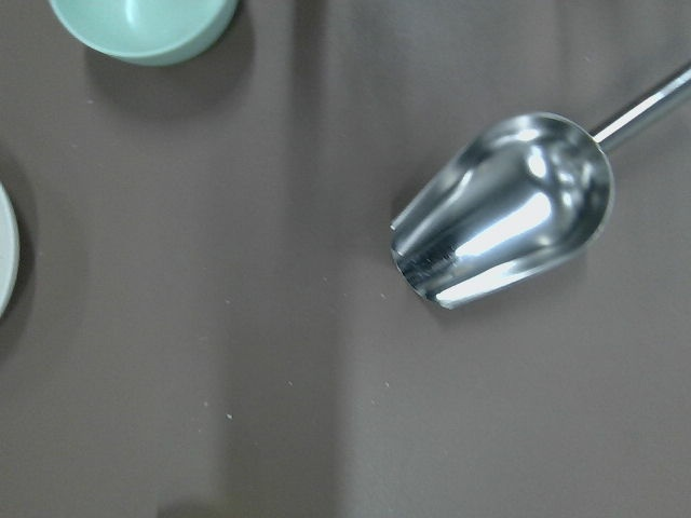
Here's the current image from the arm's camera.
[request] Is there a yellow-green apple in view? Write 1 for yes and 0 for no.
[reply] 0
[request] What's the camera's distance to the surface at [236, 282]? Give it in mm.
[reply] 369
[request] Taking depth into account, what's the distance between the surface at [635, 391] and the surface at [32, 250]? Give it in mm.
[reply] 452
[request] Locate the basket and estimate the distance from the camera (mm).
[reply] not in frame
